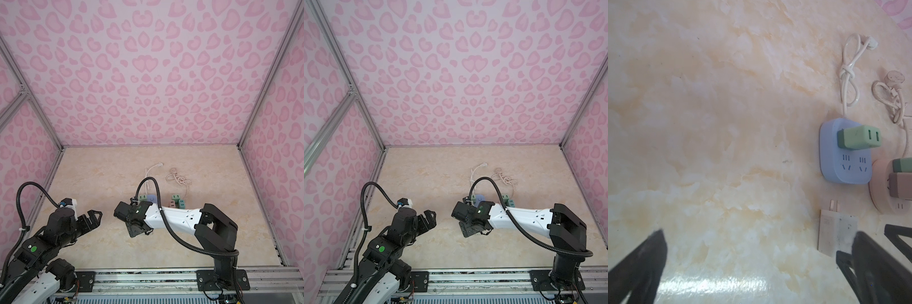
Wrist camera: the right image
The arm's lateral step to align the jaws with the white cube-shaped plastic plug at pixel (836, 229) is 4.5 inches to the right.
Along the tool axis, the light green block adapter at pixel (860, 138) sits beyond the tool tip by 6.7 inches.
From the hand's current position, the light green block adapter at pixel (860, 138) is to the right.
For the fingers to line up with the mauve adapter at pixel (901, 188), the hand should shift 10.1 inches to the right.
